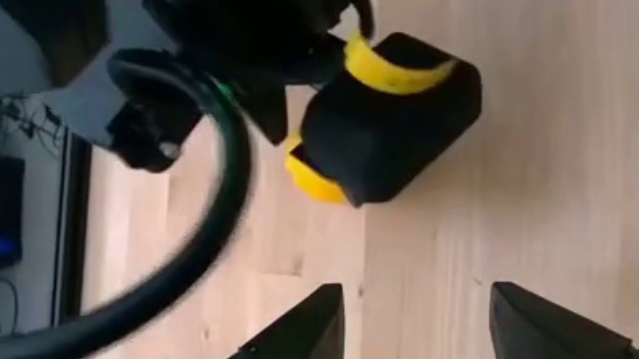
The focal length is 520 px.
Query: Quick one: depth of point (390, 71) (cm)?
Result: 18.2 centimeters.
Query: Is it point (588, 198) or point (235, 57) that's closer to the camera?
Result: Point (235, 57).
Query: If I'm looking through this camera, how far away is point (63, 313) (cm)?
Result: 48.4 centimeters.
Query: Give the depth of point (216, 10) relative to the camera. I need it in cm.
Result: 18.8 centimeters.
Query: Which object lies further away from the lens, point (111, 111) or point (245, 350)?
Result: Point (111, 111).
